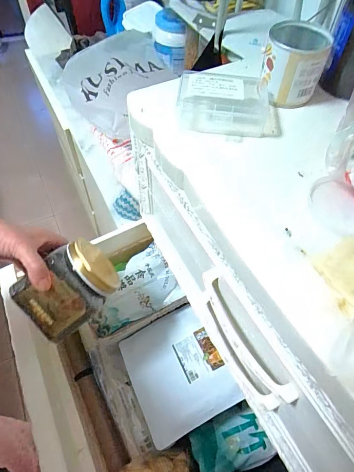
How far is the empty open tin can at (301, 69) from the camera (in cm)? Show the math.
Opposite edges: (294, 20), (294, 107)
True span ≈ 10.3 cm
Span in pixels = 107 - 20 = 87 px
Focal length ≈ 320 px
Distance = focal length × true span / span in pixels = 320 × 10.3 / 87 = 37.9 cm
